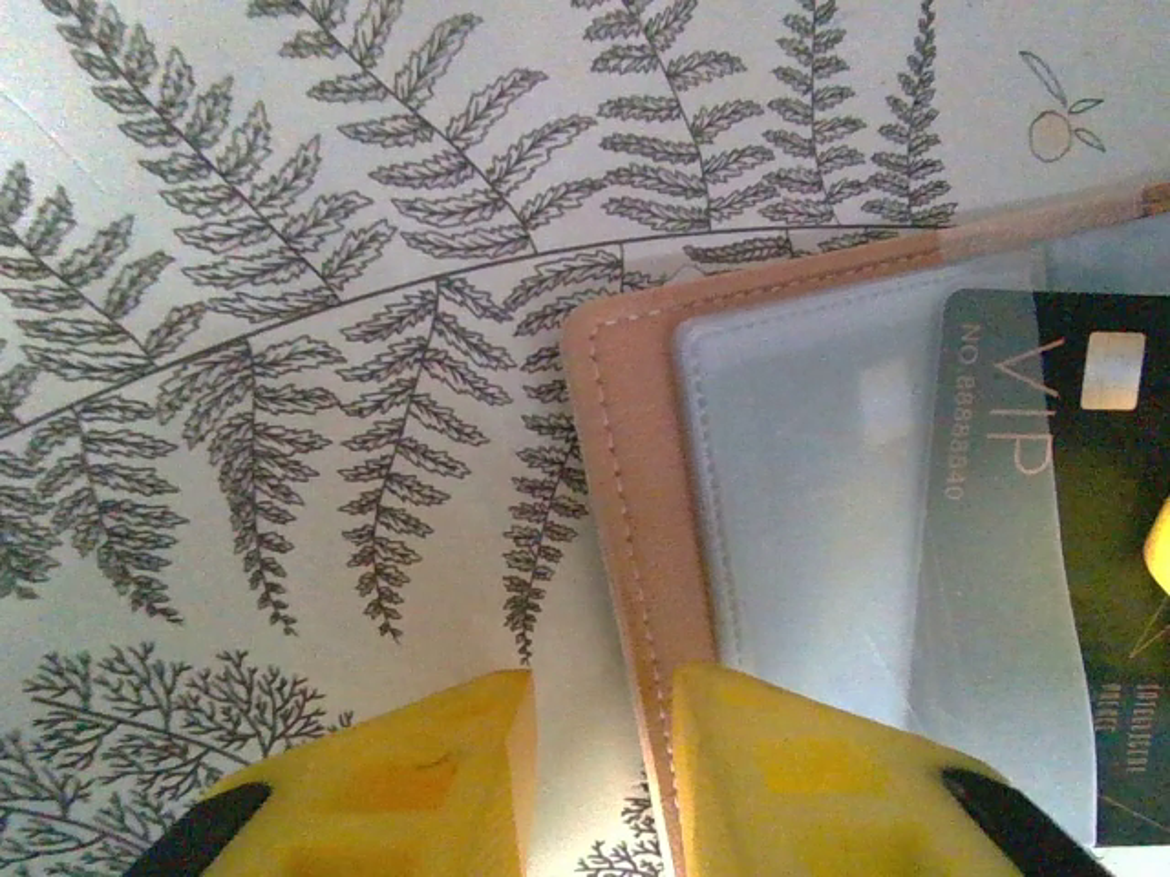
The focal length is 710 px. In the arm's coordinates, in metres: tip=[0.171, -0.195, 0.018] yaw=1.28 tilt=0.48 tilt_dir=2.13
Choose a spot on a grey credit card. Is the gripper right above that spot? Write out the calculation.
Grey credit card: pixel (1050, 439)
Where the gripper would land: (589, 680)
Offset right in the image ≈ 0.068 m
Offset up in the image ≈ 0.032 m
Image right, in the arm's axes = (cos(yaw), sin(yaw)) = (cos(1.28), sin(1.28)) = (0.287, 0.958)
Image up, in the arm's axes = (-sin(yaw), cos(yaw)) = (-0.958, 0.287)
Move = offset right × image right + offset up × image up = 0.068 × (0.287, 0.958) + 0.032 × (-0.958, 0.287) = (-0.011, 0.074) m
New position = tip + move = (0.171, -0.195) + (-0.011, 0.074) = (0.160, -0.121) m
Length of the move = √((-0.011)² + 0.074²) = 0.075 m
Lined up (within 0.02 m)? 0.075 ≥ 0.02, so no
